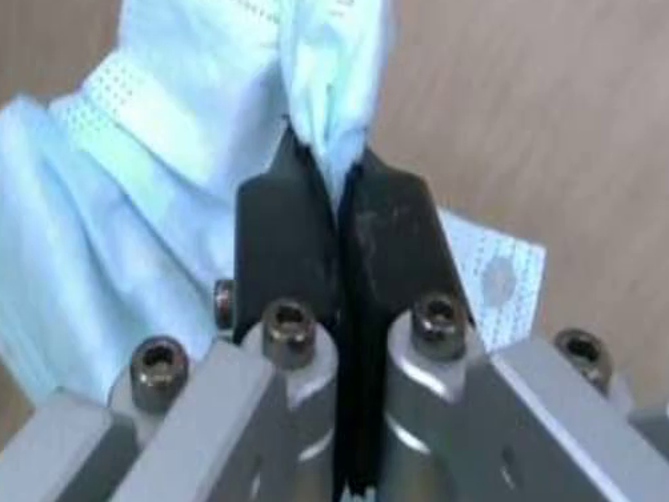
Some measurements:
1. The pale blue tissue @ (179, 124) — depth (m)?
0.152 m.
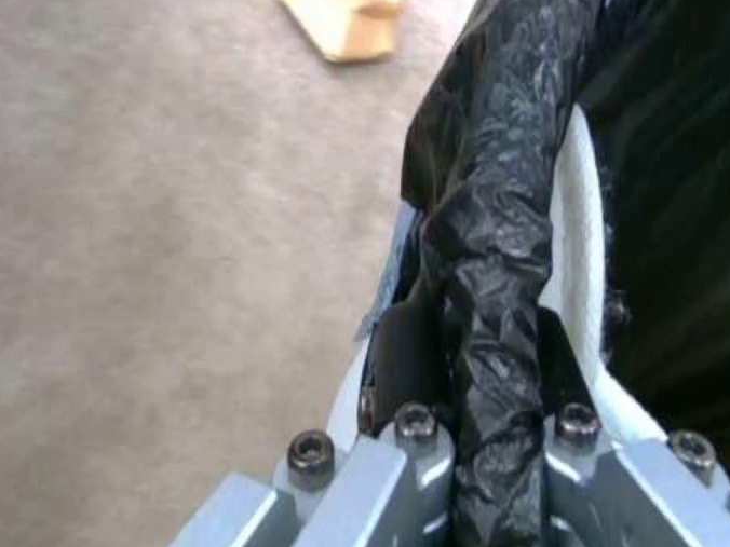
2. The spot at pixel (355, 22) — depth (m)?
0.620 m.
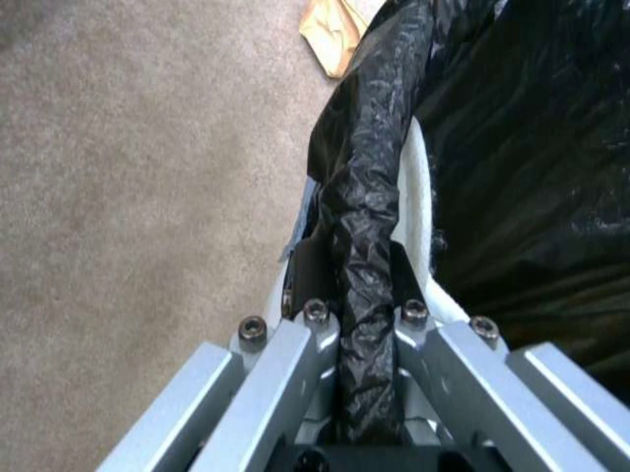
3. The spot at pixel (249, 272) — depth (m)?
0.455 m.
